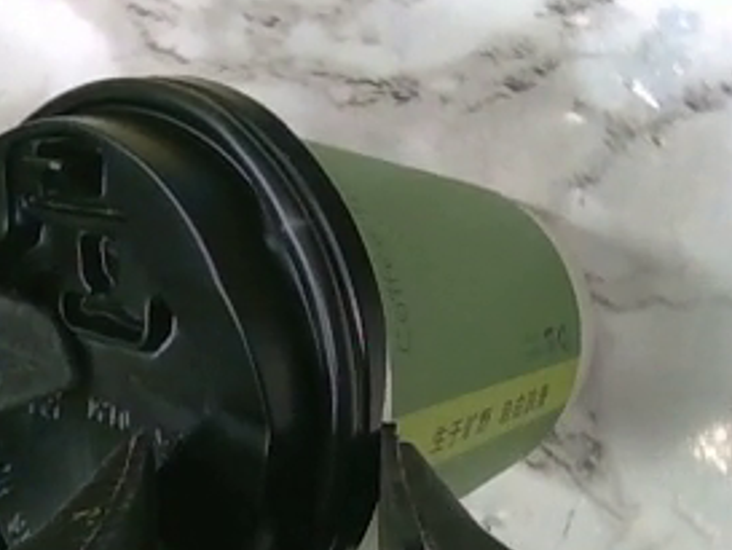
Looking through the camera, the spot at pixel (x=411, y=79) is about 10.0 inches away.
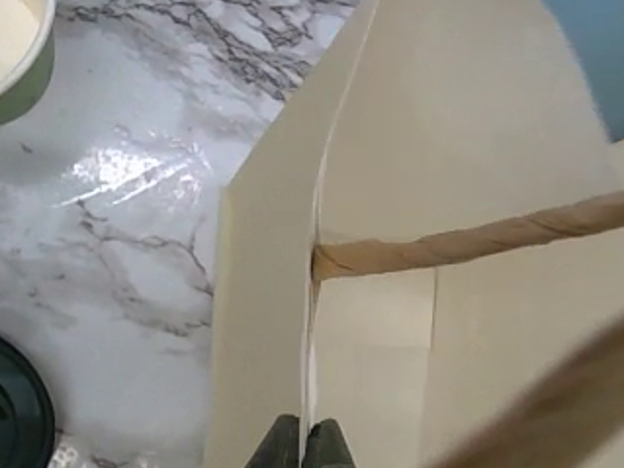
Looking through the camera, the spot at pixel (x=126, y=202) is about 14.3 inches away.
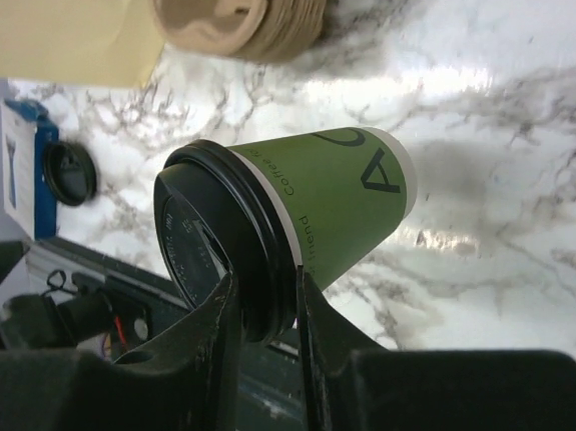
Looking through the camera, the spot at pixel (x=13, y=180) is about 24.7 inches away.
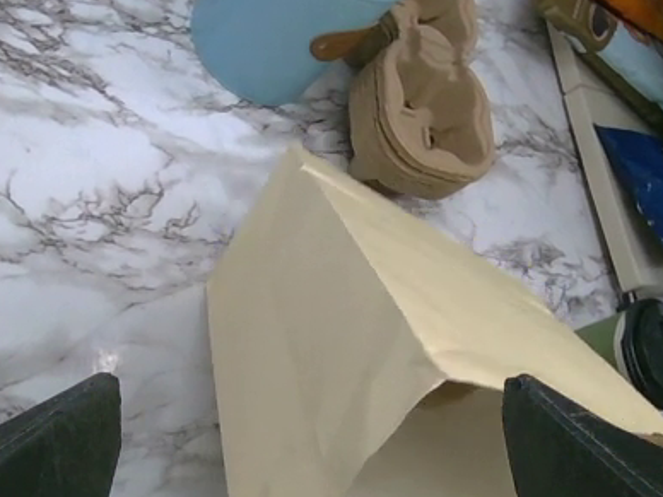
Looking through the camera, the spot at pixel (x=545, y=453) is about 4.5 inches away.
